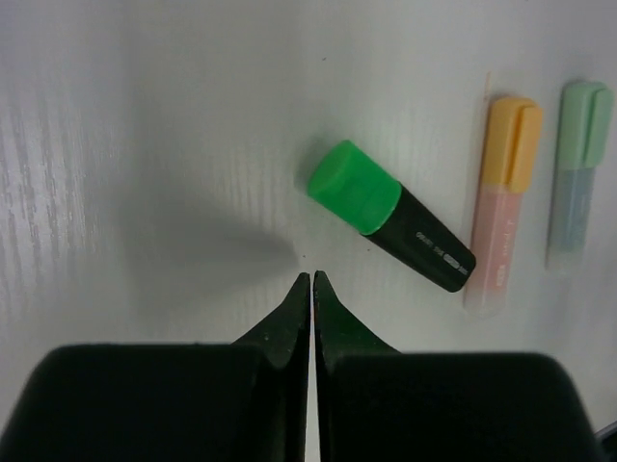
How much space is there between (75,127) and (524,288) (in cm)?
25.7

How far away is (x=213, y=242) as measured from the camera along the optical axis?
142 mm

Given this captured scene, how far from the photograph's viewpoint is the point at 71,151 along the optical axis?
114mm

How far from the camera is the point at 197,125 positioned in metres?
0.128

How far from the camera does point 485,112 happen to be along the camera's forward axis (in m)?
0.186

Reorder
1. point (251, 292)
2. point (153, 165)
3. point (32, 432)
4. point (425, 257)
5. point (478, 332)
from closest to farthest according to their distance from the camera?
point (32, 432)
point (153, 165)
point (251, 292)
point (425, 257)
point (478, 332)

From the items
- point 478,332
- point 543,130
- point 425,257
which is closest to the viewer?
point 425,257

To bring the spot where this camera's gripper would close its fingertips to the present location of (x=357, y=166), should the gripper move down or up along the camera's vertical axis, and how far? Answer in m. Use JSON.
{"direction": "up", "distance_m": 0.044}

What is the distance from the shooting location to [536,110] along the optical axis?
0.582 ft

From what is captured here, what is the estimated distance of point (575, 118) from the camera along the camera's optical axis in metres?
0.205

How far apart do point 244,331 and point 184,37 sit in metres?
0.112

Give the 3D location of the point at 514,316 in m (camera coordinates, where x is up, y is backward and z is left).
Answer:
(-0.056, -0.248, -0.133)

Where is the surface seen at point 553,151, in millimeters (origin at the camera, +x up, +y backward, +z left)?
(48, -219, -140)

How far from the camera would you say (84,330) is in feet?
0.426

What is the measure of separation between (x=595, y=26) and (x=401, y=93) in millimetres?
136

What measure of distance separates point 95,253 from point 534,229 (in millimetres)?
235

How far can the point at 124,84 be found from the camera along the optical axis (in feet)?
0.378

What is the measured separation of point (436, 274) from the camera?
18.5 cm

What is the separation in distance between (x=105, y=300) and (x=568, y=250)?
0.256 m

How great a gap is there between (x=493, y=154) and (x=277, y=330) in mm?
151

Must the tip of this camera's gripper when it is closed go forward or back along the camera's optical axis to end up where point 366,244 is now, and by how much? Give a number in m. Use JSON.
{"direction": "forward", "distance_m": 0.026}

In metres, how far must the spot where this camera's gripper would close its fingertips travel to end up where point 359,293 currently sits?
0.041

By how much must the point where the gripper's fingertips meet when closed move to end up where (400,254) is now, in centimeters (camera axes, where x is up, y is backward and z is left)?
(0.9, -2.1, -4.1)

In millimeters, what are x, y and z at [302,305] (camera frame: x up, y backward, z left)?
(-21, -110, 3)

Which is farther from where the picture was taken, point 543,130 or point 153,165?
point 543,130

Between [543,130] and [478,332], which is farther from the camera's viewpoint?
[478,332]
